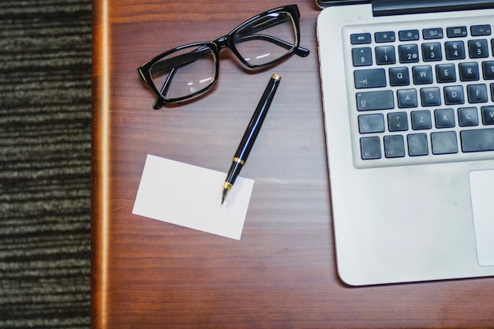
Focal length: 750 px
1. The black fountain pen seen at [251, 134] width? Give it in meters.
0.010m
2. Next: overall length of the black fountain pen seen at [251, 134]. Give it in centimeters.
11.7cm
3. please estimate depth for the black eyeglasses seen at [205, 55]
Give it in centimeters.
63.9cm
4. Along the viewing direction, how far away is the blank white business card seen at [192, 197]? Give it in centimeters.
62.4cm
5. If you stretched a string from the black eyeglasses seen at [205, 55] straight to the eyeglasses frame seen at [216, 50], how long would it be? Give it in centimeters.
1.2cm
